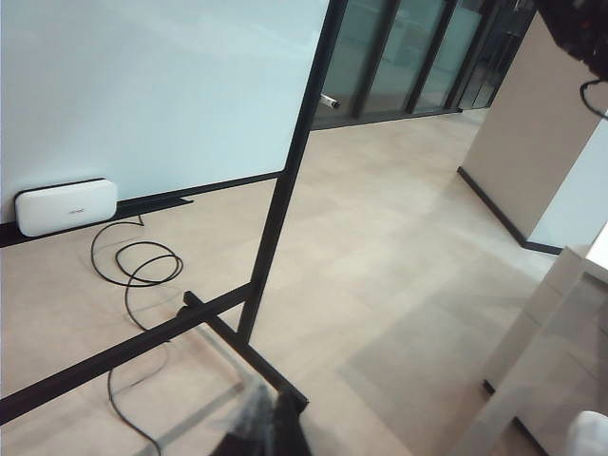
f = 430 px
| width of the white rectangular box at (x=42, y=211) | 6 centimetres |
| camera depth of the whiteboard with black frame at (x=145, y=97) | 62 centimetres |
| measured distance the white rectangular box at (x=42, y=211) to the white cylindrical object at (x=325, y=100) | 57 centimetres |
